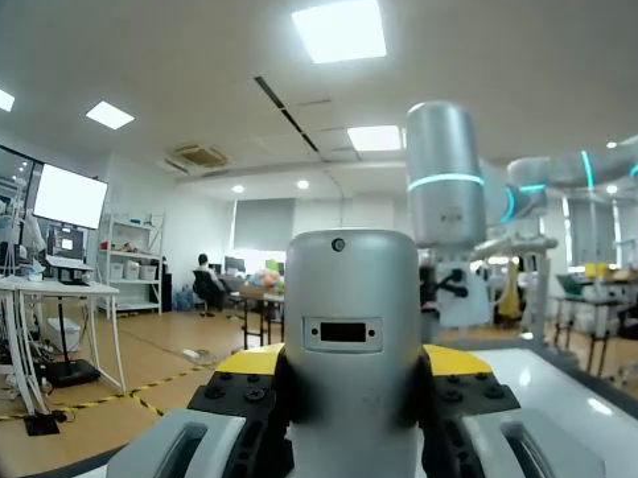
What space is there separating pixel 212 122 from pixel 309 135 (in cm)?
126.2

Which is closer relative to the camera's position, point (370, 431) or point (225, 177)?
point (370, 431)

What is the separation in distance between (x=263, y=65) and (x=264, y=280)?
6.129 feet

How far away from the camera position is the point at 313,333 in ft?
0.282

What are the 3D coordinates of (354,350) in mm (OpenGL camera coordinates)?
(10, -35, -82)

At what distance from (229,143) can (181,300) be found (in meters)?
3.095

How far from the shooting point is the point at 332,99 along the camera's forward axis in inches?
102.05

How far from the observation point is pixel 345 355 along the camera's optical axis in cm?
8.2

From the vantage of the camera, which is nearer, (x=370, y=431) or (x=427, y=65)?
(x=370, y=431)

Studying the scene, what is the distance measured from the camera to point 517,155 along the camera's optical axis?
3145 millimetres

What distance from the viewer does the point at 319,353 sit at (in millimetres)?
84

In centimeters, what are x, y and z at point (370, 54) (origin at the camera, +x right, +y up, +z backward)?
(35.2, 142.4, -179.9)

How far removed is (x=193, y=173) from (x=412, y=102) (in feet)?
13.290

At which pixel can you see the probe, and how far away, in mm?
[350,351], 82 mm

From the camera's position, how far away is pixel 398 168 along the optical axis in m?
4.091

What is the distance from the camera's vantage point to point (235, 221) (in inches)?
228.48

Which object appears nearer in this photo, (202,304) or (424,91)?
(424,91)

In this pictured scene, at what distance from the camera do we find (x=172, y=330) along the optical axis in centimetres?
329.7
